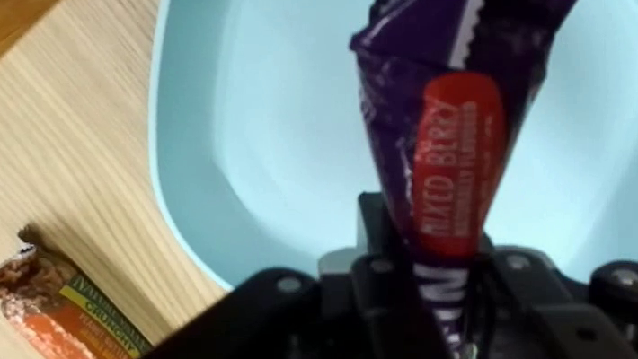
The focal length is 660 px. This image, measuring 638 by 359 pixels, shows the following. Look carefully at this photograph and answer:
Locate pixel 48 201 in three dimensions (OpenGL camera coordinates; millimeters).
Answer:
(-140, -11, -334)

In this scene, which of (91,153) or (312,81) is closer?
(312,81)

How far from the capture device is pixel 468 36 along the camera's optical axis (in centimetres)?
11.4

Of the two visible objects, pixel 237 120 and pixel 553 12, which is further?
pixel 237 120

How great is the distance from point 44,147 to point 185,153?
0.090 meters

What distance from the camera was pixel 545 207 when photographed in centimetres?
25.6

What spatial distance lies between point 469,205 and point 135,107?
196 millimetres

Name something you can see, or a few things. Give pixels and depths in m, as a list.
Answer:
- bar (476,47): 0.115 m
- teal plate (287,83): 0.259 m

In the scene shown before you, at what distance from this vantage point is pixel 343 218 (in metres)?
0.284

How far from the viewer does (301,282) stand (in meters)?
0.123

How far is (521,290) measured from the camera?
0.118 m

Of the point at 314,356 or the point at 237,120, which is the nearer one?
the point at 314,356

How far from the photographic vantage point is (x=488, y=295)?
0.134 metres

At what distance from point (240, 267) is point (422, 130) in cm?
18.0

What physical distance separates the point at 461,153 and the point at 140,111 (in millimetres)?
197

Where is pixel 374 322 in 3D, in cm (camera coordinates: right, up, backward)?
(0.9, -2.2, -10.3)

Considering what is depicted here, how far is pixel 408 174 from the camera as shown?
0.130m

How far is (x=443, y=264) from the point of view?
13.8cm
